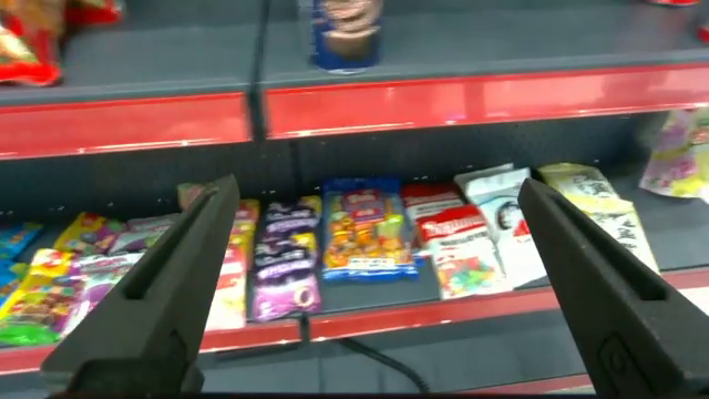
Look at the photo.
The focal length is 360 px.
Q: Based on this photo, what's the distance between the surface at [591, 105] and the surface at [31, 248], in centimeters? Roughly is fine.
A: 93
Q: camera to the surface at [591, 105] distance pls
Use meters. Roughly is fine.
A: 0.33
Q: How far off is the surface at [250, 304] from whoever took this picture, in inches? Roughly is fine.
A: 24
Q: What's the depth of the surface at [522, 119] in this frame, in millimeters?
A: 325
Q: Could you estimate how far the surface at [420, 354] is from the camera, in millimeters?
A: 952
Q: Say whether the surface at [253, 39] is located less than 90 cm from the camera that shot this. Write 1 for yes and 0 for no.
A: 1
